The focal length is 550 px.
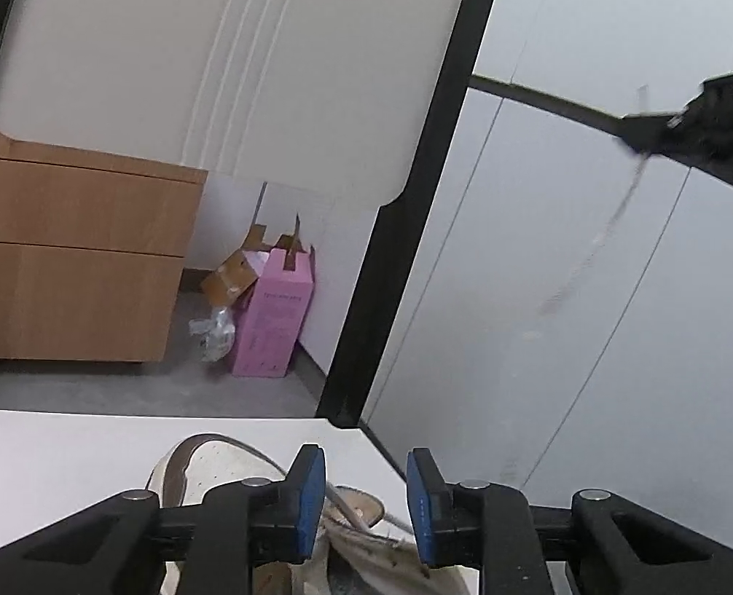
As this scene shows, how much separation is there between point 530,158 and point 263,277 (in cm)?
61.1

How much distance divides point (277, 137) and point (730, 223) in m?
0.519

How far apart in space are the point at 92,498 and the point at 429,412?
69.8 centimetres

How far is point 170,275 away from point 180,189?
0.172 m

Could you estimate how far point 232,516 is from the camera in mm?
89

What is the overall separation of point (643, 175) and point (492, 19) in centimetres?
42.5

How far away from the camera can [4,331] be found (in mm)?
853

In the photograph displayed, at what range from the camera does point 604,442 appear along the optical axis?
65.2 centimetres

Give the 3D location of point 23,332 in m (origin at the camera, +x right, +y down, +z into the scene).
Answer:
(-0.643, 0.057, 0.880)

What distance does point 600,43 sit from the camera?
69.1 cm

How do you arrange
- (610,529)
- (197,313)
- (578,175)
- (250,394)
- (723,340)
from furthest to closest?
(197,313), (250,394), (578,175), (723,340), (610,529)

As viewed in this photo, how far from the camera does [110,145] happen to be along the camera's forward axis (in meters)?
0.299

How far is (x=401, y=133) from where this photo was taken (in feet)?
1.295

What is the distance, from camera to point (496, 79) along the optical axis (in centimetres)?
85.2

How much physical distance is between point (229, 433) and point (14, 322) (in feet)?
2.371

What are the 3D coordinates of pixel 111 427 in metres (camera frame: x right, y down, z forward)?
(-0.182, 0.091, 0.351)

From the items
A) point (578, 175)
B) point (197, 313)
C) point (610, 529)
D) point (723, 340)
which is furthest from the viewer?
point (197, 313)

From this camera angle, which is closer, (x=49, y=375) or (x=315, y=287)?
(x=49, y=375)

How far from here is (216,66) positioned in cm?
31.3

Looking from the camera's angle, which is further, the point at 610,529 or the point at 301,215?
the point at 301,215

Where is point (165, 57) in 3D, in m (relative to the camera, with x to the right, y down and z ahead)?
(-0.121, -0.148, 0.295)

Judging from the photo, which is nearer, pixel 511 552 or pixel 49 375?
pixel 511 552

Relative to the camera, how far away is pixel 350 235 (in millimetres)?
1151
